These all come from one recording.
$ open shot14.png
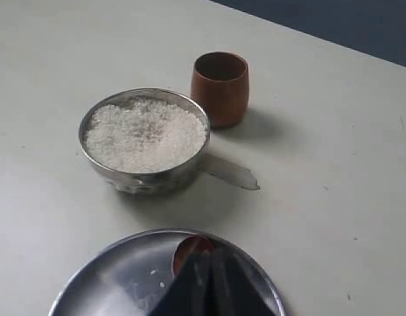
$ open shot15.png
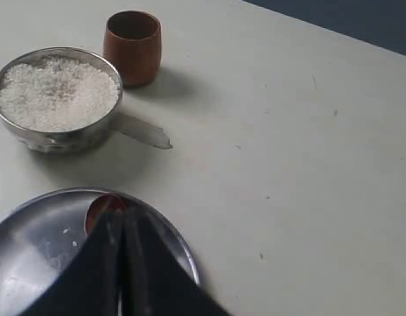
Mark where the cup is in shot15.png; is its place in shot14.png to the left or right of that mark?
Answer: right
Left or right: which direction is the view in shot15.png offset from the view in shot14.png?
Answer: right
